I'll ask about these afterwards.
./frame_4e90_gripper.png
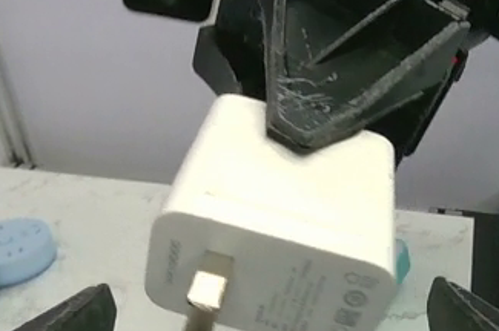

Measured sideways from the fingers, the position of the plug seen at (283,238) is 0.003 meters to the right.
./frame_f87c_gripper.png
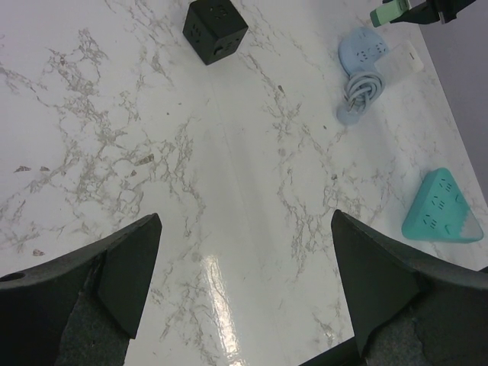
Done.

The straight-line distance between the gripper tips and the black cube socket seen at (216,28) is 0.320 meters.
